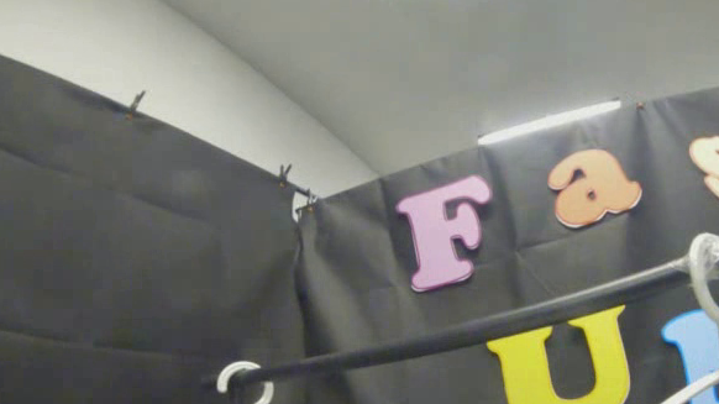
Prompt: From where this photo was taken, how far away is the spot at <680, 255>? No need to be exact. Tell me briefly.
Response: Looking through the camera, the spot at <680, 255> is about 0.77 metres away.

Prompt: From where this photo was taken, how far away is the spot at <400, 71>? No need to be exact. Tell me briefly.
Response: Looking through the camera, the spot at <400, 71> is about 2.47 metres away.

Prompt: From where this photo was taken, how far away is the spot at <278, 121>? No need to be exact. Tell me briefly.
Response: Looking through the camera, the spot at <278, 121> is about 2.17 metres away.

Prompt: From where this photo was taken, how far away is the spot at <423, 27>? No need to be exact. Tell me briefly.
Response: Looking through the camera, the spot at <423, 27> is about 2.17 metres away.

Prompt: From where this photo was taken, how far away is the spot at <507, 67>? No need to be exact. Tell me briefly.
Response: Looking through the camera, the spot at <507, 67> is about 2.35 metres away.

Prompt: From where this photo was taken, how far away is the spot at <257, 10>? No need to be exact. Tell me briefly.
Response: Looking through the camera, the spot at <257, 10> is about 2.07 metres away.

